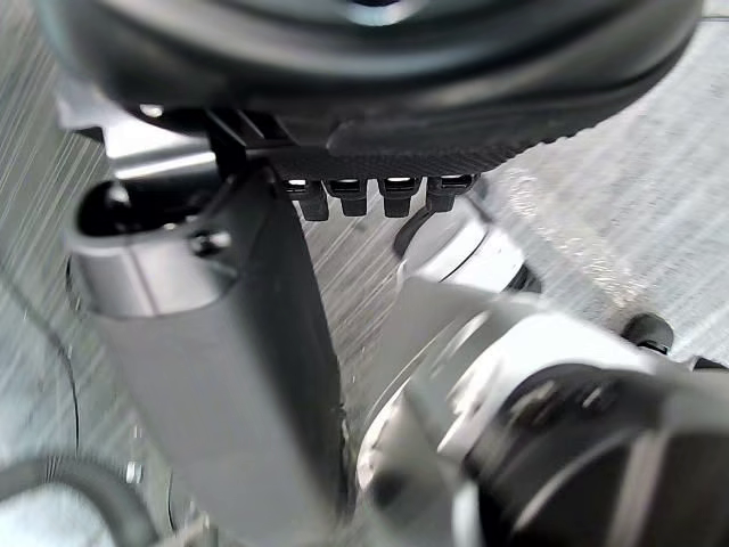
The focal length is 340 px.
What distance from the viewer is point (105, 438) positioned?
834 millimetres

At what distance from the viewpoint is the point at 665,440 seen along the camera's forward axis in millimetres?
70

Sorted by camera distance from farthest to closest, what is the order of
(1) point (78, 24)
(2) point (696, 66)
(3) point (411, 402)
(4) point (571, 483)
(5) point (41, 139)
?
(5) point (41, 139) > (2) point (696, 66) > (3) point (411, 402) > (4) point (571, 483) > (1) point (78, 24)

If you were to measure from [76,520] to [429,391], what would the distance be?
125.6 cm

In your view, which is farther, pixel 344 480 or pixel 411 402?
pixel 411 402

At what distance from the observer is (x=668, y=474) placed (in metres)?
0.066

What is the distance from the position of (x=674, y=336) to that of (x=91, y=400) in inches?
47.94

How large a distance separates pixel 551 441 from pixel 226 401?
7.4 centimetres

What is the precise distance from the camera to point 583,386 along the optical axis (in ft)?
0.306

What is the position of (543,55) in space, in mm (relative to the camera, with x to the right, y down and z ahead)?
(22, -28, 43)

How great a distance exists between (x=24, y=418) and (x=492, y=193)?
1271 millimetres

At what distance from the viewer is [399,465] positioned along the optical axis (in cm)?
10.5

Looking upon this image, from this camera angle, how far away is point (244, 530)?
6.5cm

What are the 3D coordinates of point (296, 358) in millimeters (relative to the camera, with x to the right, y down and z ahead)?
(-13, 14, 61)

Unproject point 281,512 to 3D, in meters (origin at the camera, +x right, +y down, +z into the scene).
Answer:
(-0.017, 0.045, 0.066)

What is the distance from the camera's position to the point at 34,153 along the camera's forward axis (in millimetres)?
781

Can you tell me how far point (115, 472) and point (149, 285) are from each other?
1.105m

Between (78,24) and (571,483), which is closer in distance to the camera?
(78,24)

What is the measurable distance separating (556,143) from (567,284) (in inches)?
9.08

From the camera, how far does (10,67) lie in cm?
76.7

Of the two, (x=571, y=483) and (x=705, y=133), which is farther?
(x=705, y=133)

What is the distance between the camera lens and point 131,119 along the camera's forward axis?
0.048 meters

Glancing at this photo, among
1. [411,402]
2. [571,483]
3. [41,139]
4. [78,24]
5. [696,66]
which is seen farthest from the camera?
[41,139]
